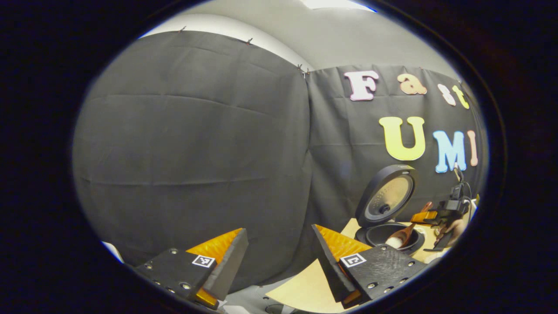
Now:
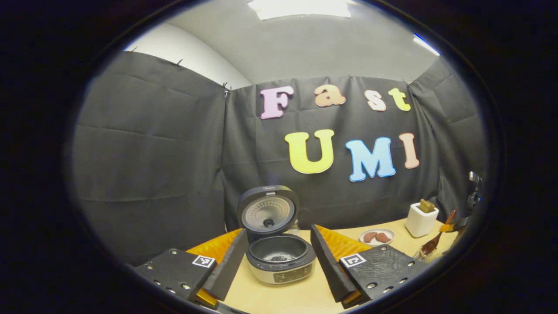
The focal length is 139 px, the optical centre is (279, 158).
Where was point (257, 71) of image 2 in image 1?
[324, 58]
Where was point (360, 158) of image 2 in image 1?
[444, 150]
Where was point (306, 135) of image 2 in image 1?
[399, 120]
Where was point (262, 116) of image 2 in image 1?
[352, 97]
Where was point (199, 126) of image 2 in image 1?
[286, 103]
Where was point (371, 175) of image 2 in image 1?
[451, 168]
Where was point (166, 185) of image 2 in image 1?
[251, 164]
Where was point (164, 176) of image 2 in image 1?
[249, 154]
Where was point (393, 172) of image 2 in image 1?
[464, 167]
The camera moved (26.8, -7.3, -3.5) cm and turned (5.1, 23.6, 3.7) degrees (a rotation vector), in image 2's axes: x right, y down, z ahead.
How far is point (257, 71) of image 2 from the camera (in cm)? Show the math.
Match in image 1: (324, 58)
Lens distortion: too large to triangulate
Depth ≈ 263.4 cm
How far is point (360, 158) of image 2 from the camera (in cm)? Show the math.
Match in image 1: (444, 150)
Lens distortion: too large to triangulate
Depth ≈ 84.7 cm
